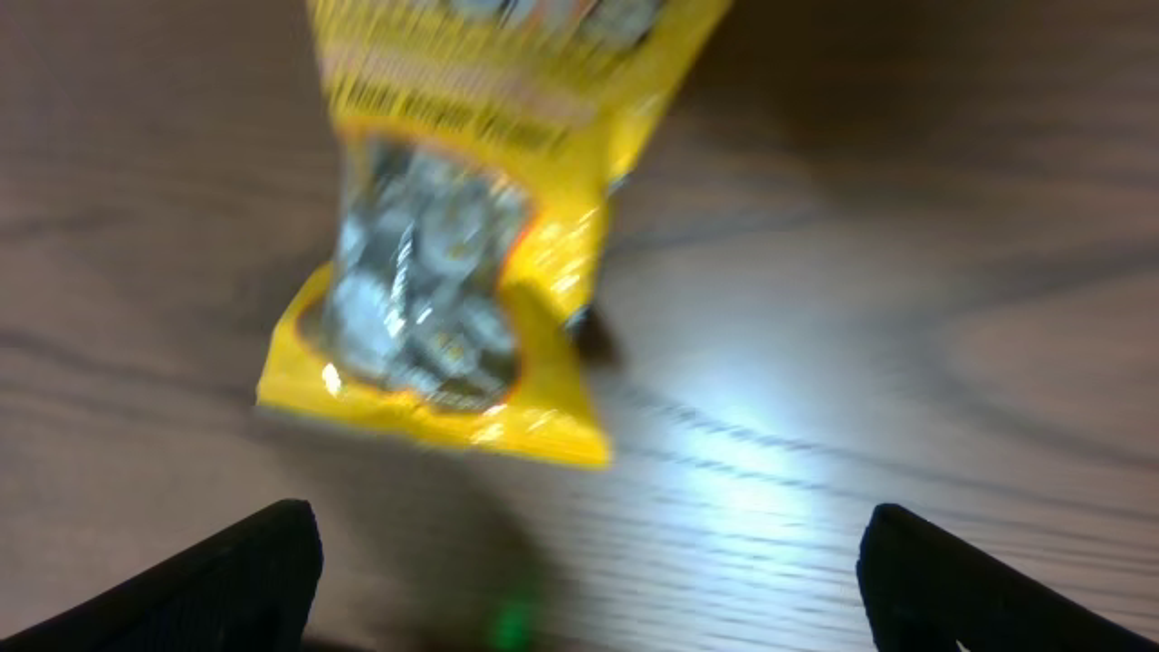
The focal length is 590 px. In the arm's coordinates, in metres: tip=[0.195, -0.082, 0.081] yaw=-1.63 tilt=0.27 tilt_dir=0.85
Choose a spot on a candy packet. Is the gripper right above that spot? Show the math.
Candy packet: pixel (497, 96)
Going straight down, the gripper lands at: (646, 352)
Offset right in the image ~ -0.030 m
Offset up in the image ~ 0.070 m
Image right, in the arm's axes = (cos(yaw), sin(yaw)) = (cos(-1.63), sin(-1.63)) = (-0.059, -0.998)
Image up, in the arm's axes = (-sin(yaw), cos(yaw)) = (0.998, -0.059)
Move = offset right * image right + offset up * image up = -0.030 * (-0.059, -0.998) + 0.070 * (0.998, -0.059) = (0.072, 0.026) m
Target = tip + move = (0.195, -0.082) + (0.072, 0.026) = (0.267, -0.056) m
Length of the move = sqrt(0.072**2 + 0.026**2) = 0.077 m
Lined up (within 0.02 m)? 0.077 >= 0.02, so no
